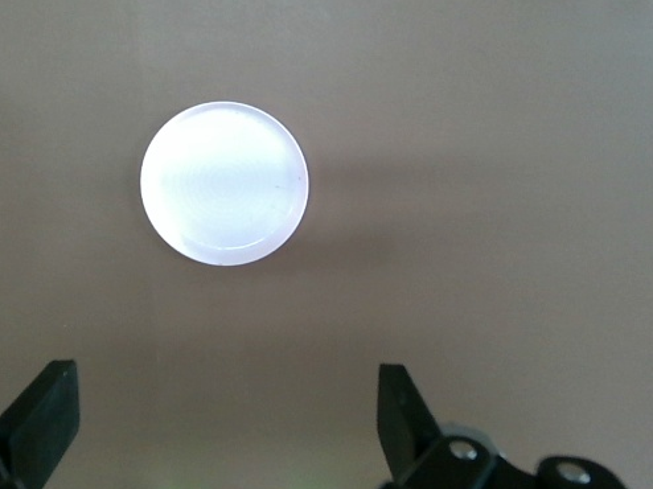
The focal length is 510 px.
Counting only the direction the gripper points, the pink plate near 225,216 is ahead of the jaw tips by 16.7 inches.
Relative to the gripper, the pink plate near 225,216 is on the left.
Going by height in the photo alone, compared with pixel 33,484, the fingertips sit higher.
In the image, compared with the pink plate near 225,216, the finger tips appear lower.
